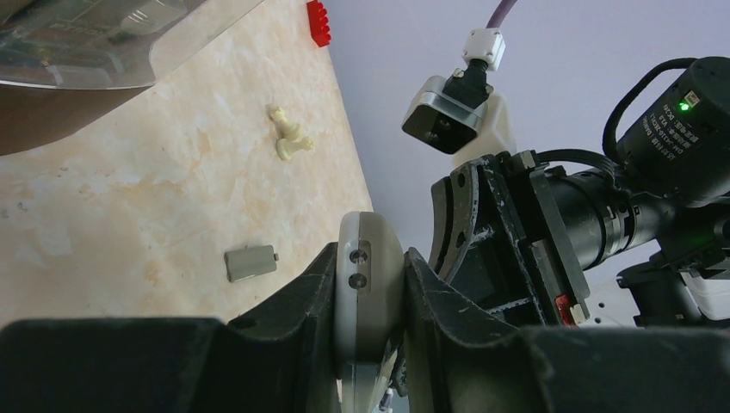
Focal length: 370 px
How far does the spot at pixel 599,232 lie from the point of view of this shot? Use centimeters.
20.7
Which is the far one, the spot at pixel 59,111 or the spot at pixel 705,207?
spot at pixel 705,207
What is the distance between the camera and the spot at pixel 520,286? Use centimeters.
18.8
Depth-wise, which is further back, the spot at pixel 114,149 or the spot at pixel 43,156?
spot at pixel 114,149
How far is the spot at pixel 599,232 located from the spot at pixel 520,286? Use centimeters.
6.1
What distance separates the spot at pixel 615,169 from the camera? Use centimeters.
21.9
